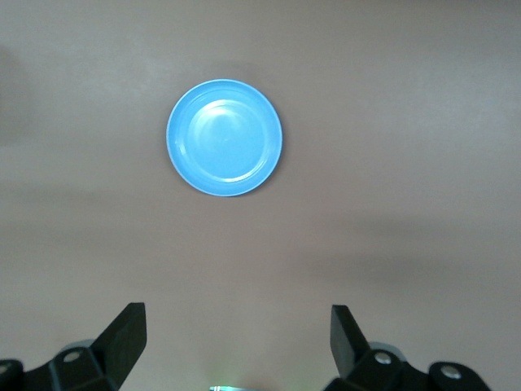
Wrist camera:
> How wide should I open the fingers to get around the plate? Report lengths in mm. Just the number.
203
